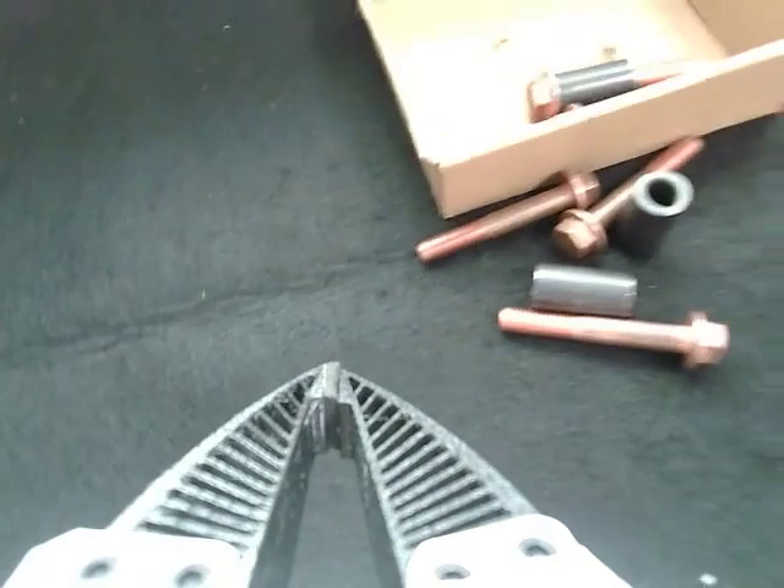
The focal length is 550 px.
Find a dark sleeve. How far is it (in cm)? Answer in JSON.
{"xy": [583, 289], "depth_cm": 19.6}
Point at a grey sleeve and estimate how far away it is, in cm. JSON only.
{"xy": [663, 195], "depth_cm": 19.8}
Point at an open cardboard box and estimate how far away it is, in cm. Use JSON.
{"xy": [513, 148], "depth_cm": 20.3}
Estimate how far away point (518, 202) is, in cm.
22.2
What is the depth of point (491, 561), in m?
0.073
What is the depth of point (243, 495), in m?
0.088
